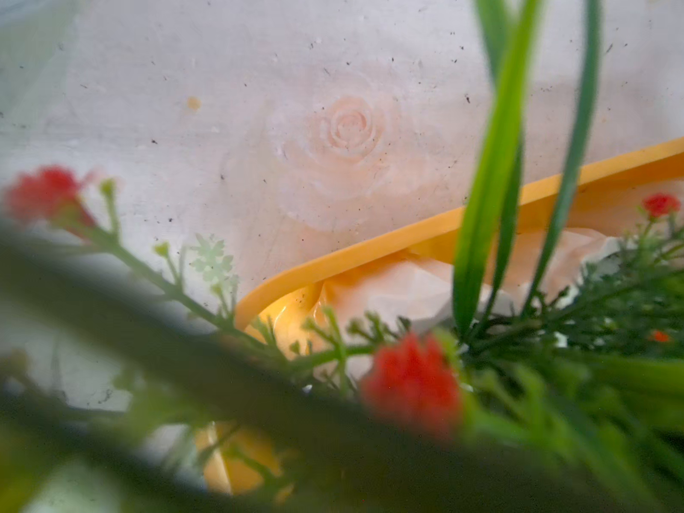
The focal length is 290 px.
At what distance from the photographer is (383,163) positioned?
0.182 m

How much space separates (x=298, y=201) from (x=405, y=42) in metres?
0.116

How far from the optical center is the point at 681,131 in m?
0.217

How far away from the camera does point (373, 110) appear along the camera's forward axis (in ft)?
0.582

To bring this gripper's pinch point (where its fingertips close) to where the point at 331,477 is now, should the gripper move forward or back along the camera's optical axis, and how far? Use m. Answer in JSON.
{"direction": "back", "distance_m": 0.028}

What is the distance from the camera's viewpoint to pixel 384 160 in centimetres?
18.2

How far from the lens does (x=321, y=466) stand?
0.239ft

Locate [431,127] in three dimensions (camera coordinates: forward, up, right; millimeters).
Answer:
(184, 80, 60)

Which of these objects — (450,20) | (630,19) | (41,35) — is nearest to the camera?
(41,35)

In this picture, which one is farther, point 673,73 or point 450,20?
point 673,73

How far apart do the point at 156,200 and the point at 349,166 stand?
110 millimetres

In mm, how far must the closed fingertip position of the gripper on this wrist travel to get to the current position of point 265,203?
121

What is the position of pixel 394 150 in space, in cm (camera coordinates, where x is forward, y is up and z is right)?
(18.2, 6.4, 3.4)

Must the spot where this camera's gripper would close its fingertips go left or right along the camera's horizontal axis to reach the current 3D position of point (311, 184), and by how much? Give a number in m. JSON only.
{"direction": "left", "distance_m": 0.024}

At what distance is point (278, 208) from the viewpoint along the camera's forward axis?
175 mm

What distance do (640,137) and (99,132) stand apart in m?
0.369

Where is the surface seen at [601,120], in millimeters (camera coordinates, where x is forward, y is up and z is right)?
(205, 97, 198)

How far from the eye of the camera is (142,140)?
0.525 ft

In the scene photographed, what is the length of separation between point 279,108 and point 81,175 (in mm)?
108

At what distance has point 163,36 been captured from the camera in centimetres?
15.6

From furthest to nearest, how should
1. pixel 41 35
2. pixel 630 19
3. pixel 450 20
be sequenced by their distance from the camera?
pixel 630 19 → pixel 450 20 → pixel 41 35

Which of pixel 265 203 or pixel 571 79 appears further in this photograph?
pixel 571 79

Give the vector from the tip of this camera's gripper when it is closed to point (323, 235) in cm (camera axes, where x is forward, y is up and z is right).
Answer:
(8.5, 6.1, -1.7)

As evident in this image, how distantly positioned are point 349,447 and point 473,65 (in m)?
0.216

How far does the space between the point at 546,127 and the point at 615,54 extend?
79 millimetres

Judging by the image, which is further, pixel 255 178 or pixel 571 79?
pixel 571 79

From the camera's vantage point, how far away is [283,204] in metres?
0.175
